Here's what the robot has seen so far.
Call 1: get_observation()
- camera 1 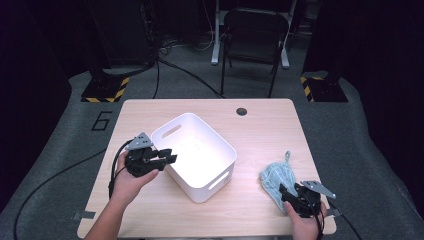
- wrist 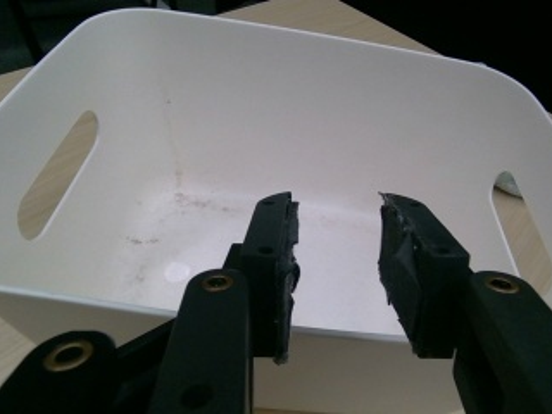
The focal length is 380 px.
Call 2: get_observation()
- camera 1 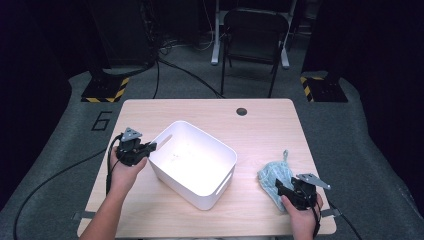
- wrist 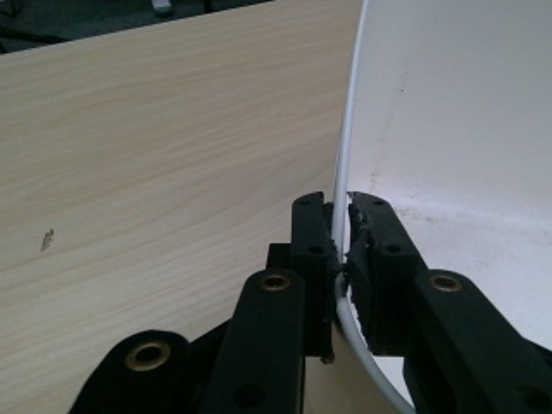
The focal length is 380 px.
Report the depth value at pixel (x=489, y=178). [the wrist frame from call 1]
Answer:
24.5 centimetres
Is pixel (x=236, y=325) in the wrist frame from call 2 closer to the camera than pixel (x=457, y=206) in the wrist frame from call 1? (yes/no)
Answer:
Yes
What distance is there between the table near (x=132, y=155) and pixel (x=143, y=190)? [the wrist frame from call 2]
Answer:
3.6 centimetres
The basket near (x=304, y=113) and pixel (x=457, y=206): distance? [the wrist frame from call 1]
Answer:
13.3 centimetres
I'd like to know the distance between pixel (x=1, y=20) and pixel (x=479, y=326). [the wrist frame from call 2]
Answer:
201.2 centimetres
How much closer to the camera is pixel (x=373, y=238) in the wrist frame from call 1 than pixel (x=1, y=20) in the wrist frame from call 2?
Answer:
124.6 centimetres
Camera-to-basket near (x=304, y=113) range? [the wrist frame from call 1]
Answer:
27.3 centimetres
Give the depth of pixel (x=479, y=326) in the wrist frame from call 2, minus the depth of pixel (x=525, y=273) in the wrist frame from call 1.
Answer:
-24.4 centimetres
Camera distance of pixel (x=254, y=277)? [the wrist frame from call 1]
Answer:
7.7 centimetres
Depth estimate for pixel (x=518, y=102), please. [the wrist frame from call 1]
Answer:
21.8 centimetres
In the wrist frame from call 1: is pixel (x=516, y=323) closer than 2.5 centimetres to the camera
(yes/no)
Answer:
No
